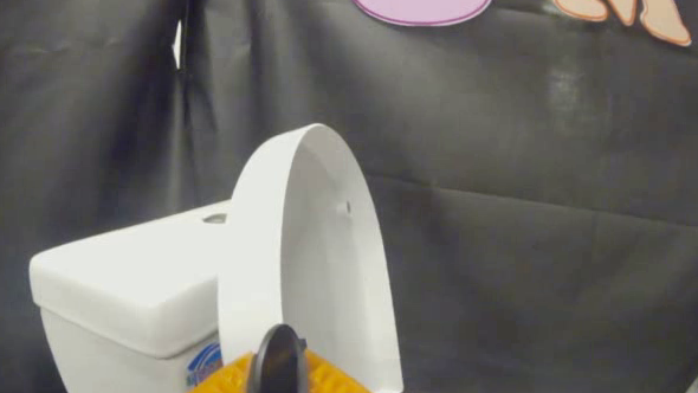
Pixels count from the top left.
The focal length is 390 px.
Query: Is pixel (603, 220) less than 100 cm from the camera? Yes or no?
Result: yes
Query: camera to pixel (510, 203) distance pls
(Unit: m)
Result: 0.652 m
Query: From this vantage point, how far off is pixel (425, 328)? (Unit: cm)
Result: 72.4 cm
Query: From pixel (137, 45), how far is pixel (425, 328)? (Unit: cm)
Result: 77.5 cm
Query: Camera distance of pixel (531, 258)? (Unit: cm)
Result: 65.0 cm
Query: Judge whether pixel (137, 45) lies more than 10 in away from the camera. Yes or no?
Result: yes
